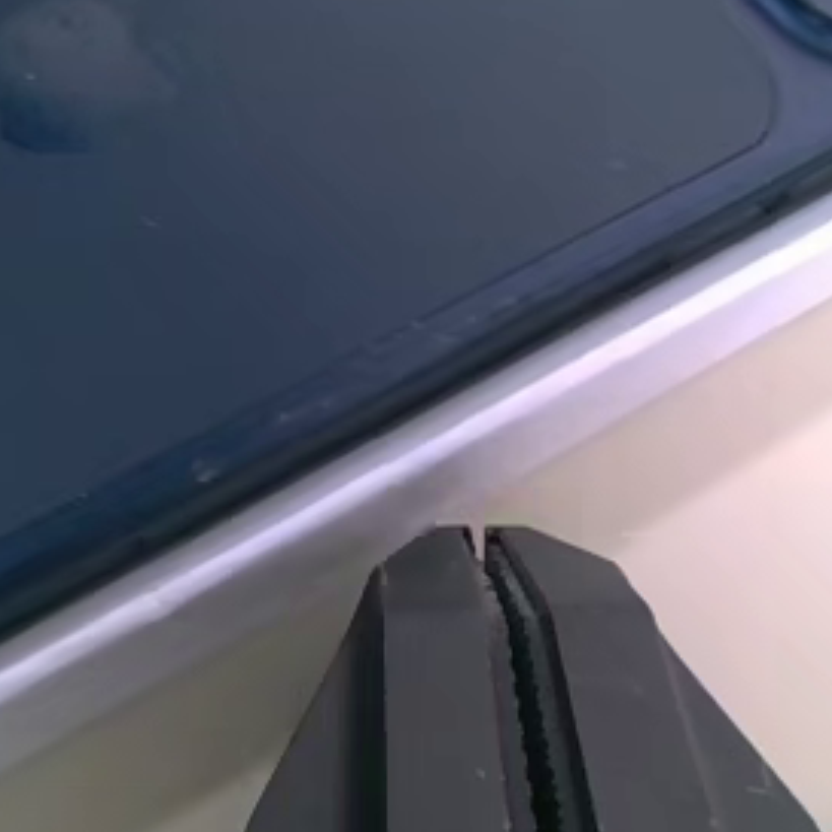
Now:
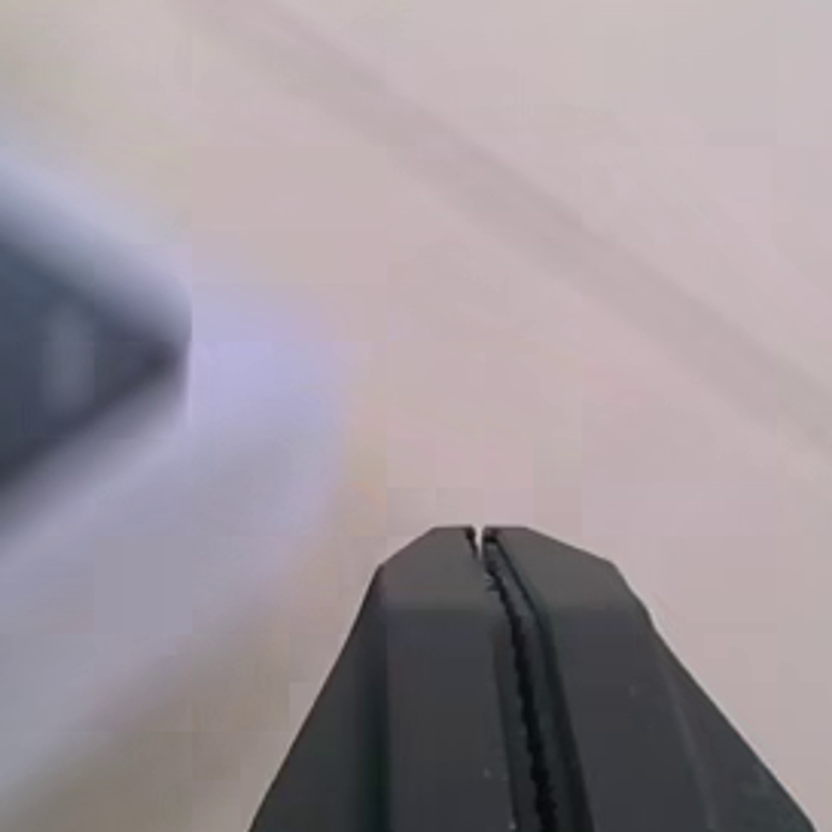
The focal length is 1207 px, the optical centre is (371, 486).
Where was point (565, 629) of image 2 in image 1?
on the gripper
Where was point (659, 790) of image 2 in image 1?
on the gripper
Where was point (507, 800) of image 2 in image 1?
on the gripper
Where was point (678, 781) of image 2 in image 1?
on the gripper
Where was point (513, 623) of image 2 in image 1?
on the gripper
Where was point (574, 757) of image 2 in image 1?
on the gripper
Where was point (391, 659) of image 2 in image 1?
on the gripper
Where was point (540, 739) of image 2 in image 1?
on the gripper
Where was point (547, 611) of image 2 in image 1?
on the gripper
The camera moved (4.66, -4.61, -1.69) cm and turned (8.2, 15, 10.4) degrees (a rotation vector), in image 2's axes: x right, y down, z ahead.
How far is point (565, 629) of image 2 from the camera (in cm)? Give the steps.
Same point in image 1: it moves with the camera, so can't triangulate
Estimated depth ~ 7.5 cm
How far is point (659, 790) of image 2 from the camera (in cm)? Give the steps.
Same point in image 1: it moves with the camera, so can't triangulate
Estimated depth ~ 6.5 cm
